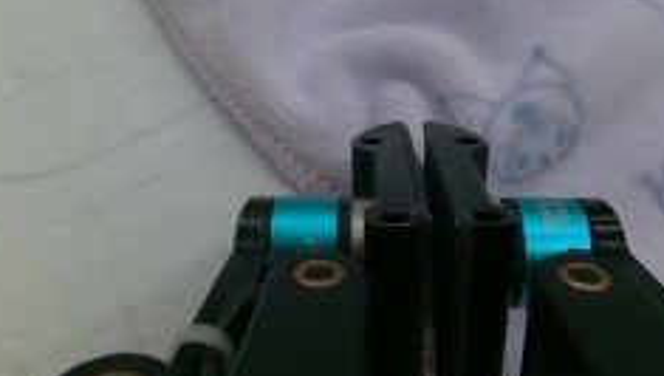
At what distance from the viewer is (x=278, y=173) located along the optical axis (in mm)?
102

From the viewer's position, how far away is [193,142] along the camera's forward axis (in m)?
0.124

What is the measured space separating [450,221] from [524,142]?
0.033 m

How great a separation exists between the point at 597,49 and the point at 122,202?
0.098 meters

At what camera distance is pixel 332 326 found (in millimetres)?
63

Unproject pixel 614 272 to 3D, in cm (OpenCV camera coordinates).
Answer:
(3.3, 1.0, 7.1)

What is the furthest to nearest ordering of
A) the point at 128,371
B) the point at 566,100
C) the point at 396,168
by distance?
1. the point at 566,100
2. the point at 396,168
3. the point at 128,371

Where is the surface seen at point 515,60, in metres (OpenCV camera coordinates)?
(0.036, -0.025, 0.118)

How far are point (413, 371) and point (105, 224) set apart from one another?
0.218 feet

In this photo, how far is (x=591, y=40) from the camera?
120 millimetres

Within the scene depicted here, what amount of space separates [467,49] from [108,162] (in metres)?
0.075

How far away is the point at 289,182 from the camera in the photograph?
0.333ft

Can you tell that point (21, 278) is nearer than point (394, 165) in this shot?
No

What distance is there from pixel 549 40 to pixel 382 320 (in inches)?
2.85

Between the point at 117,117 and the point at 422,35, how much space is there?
0.213 feet

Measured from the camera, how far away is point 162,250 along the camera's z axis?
0.377 ft

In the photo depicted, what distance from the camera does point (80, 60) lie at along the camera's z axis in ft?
0.442

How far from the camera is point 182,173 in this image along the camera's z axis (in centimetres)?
12.2

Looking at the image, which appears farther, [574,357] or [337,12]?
[337,12]

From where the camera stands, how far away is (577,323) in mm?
63

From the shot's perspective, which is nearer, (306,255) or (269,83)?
(306,255)

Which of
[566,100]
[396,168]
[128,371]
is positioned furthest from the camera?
[566,100]

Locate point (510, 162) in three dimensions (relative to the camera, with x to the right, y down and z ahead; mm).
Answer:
(31, -4, 104)
